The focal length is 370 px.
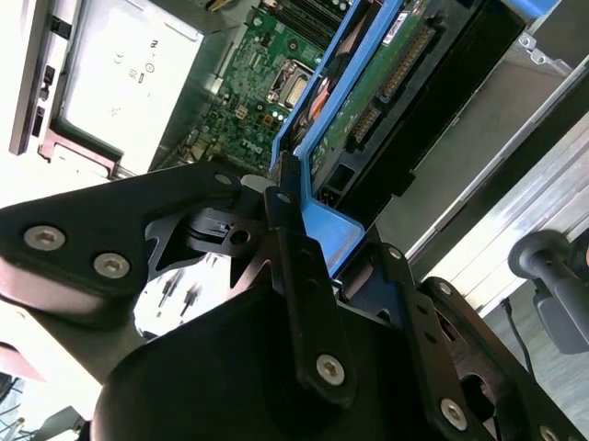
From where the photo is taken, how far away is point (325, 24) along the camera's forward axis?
1.200 ft

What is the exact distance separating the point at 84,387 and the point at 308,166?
0.371 ft

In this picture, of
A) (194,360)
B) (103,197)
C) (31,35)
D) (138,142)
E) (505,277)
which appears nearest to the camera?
(194,360)

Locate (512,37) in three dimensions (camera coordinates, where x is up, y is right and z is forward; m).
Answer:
(0.055, 0.066, 0.109)

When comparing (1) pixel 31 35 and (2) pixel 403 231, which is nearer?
(1) pixel 31 35

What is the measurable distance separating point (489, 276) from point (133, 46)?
1.769 ft

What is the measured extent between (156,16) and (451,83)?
218 mm

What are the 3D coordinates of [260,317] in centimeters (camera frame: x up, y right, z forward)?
(-2.1, -0.7, 7.8)

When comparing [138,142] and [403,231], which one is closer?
[138,142]

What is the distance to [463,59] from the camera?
0.369 ft

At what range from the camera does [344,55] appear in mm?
186

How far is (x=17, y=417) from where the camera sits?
2040 mm

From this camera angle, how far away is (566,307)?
17.95 inches

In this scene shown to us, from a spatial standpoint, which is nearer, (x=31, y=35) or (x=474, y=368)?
(x=474, y=368)

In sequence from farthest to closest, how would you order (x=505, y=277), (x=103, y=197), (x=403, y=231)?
(x=505, y=277), (x=403, y=231), (x=103, y=197)

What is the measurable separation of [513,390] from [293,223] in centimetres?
7.1

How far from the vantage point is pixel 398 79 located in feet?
0.39

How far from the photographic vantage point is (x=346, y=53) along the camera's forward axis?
186 millimetres

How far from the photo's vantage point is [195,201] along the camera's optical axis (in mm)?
99

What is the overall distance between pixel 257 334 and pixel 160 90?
0.25 meters

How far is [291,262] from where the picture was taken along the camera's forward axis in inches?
3.39

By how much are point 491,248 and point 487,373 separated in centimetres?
48.2

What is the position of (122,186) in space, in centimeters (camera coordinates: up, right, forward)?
(0.8, -4.2, 8.9)
